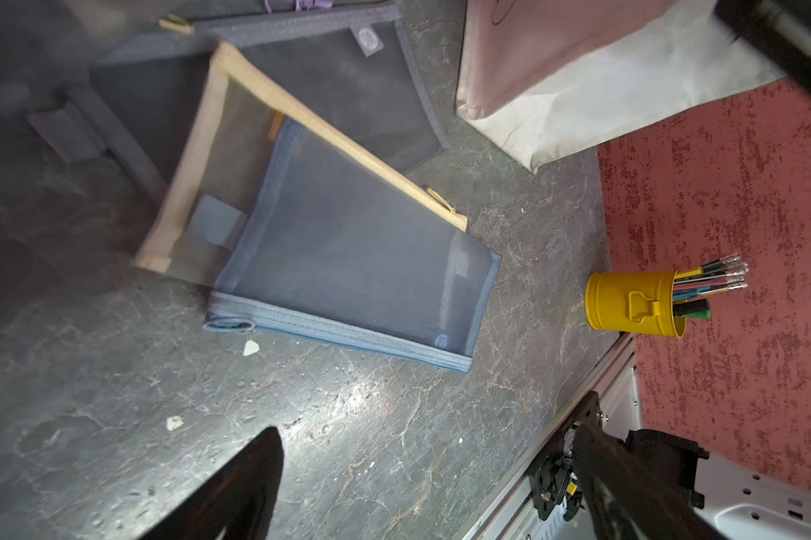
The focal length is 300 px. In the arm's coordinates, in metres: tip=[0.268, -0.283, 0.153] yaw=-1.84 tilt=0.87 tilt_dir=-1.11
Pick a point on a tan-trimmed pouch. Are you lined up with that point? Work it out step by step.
Tan-trimmed pouch: pixel (220, 155)
Where the gripper would land, going straight down: (288, 361)
Gap right in the picture ~ -0.043 m
Gap up in the picture ~ 0.116 m
Picture right, in the arm's axes = (cos(yaw), sin(yaw)) = (cos(-1.84), sin(-1.84)) = (-0.266, -0.964)
Picture up, in the arm's axes = (-sin(yaw), cos(yaw)) = (0.964, -0.266)
Move = gap right * picture right + gap up * picture up = -0.043 * (-0.266, -0.964) + 0.116 * (0.964, -0.266) = (0.123, 0.011) m
Target = tip + move = (0.268, -0.283) + (0.123, 0.011) = (0.391, -0.272) m
Length of the move = sqrt(0.123**2 + 0.011**2) = 0.123 m
Lined up (within 0.02 m)? 0.123 >= 0.02, so no
